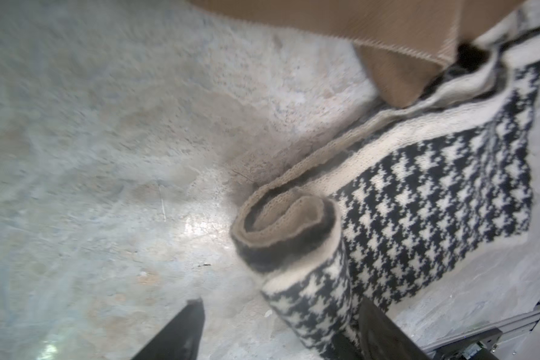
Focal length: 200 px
**What side-to-side motion aligns the claw with the cloth seen at <390, 206> in inches? Roughly is fine.**
4in to the right

**How much more forward travel do the fingers need to be level with the cloth seen at <390, 206> in inches? Roughly is fine.**
4in

